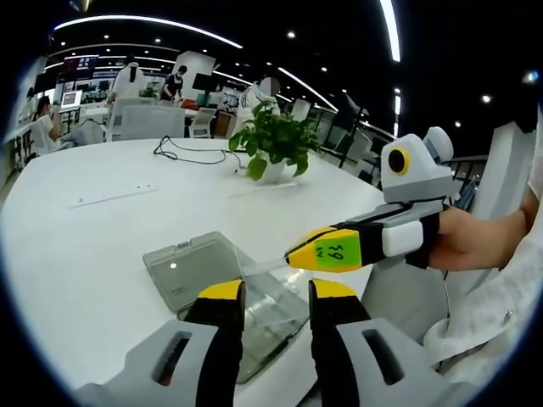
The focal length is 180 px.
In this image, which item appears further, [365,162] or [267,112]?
[365,162]

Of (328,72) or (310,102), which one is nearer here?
(328,72)

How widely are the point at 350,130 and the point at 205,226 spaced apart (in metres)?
1.977

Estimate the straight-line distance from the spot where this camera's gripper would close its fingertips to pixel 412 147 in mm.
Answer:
159

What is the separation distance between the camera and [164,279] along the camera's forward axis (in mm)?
207

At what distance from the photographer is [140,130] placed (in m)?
0.749

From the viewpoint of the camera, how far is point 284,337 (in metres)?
0.212

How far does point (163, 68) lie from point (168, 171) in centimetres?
532.4

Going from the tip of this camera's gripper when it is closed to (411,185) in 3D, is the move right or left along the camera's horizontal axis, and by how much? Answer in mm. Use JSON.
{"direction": "right", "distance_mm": 120}

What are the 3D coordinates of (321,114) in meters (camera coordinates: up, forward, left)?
(2.777, 4.980, -1.465)

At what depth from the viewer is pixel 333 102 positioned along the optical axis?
4655 millimetres

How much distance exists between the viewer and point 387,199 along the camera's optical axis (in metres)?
0.169

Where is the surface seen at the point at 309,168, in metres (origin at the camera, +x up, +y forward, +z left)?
(0.242, 1.230, -0.240)

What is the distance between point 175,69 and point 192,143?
15.406 ft

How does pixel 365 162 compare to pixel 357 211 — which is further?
pixel 365 162

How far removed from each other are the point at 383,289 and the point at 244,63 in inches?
231.95

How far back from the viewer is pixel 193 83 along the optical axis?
266.2 centimetres

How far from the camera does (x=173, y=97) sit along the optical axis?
9.127ft

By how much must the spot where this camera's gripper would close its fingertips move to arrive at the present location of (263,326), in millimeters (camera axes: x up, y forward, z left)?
(-128, 106, 21)

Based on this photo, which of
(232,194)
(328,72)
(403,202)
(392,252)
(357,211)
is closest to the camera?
(392,252)

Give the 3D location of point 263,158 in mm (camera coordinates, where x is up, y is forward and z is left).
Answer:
(161, 632, 42)

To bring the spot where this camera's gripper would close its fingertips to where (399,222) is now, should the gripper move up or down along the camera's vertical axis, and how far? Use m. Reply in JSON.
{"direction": "up", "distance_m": 0.045}

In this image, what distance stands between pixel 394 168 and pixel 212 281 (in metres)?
0.280

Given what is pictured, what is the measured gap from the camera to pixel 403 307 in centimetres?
21.3

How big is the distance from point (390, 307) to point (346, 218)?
18.22 inches

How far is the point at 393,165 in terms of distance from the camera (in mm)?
145

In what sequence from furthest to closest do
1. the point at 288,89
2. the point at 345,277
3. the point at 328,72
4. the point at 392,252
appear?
1. the point at 288,89
2. the point at 328,72
3. the point at 345,277
4. the point at 392,252
